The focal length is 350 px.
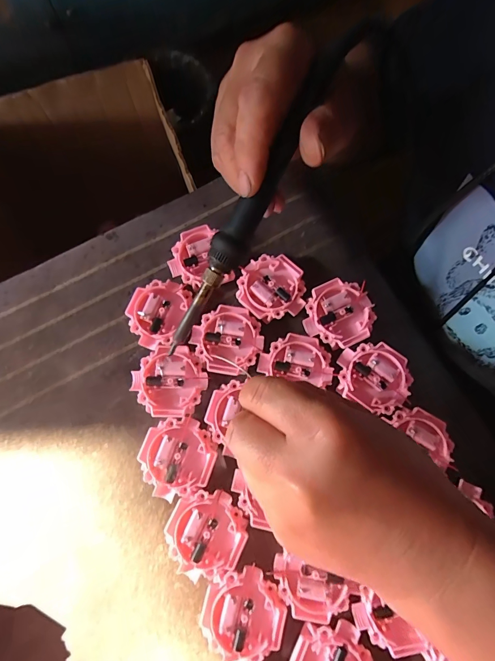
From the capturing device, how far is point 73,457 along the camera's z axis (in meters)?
0.26

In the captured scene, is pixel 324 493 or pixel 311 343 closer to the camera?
pixel 324 493

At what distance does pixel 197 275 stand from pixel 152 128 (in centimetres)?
59.1

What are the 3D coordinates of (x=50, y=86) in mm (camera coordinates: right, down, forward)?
(-311, -385, 545)

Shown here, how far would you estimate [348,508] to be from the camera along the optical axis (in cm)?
14.1

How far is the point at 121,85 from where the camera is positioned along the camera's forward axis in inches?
22.94

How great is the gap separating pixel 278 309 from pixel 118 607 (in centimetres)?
23.5

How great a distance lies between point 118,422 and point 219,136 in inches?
8.22

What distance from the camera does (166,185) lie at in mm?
871

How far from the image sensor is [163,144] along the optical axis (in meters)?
0.76

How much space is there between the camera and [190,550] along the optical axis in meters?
0.23

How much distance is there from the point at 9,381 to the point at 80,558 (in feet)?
0.46

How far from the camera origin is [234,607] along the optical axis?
0.22m

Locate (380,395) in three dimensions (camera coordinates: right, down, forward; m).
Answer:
(0.101, 0.050, 0.262)

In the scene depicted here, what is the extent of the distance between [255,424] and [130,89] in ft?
2.19

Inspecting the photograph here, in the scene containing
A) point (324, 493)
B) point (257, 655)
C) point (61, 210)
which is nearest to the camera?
point (324, 493)

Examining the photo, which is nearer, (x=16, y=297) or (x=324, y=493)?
(x=324, y=493)

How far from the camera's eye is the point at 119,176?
2.551 ft

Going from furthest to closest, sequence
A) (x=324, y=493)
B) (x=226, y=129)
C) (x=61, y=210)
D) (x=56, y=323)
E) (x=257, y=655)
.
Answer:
(x=61, y=210) > (x=56, y=323) > (x=257, y=655) > (x=226, y=129) > (x=324, y=493)

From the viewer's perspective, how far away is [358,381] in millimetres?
258

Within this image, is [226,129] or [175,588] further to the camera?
[175,588]

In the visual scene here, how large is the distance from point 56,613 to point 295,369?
9.16 inches

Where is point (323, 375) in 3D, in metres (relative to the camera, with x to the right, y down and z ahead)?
(0.058, 0.034, 0.264)
